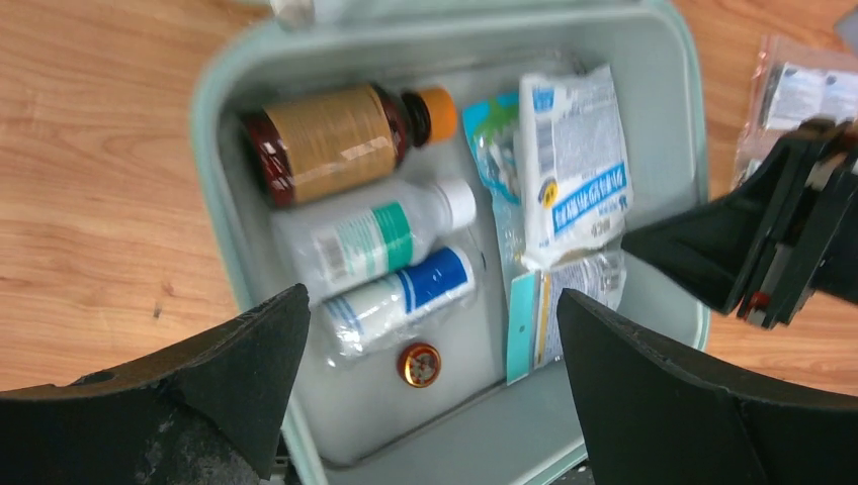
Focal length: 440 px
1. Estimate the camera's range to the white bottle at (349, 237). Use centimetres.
Approx. 20.6 centimetres.
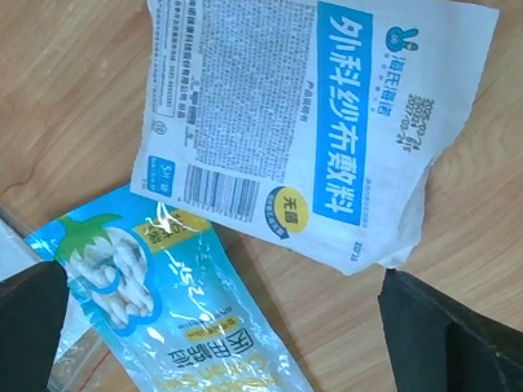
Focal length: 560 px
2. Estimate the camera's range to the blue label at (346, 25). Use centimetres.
Approx. 16.2 centimetres.
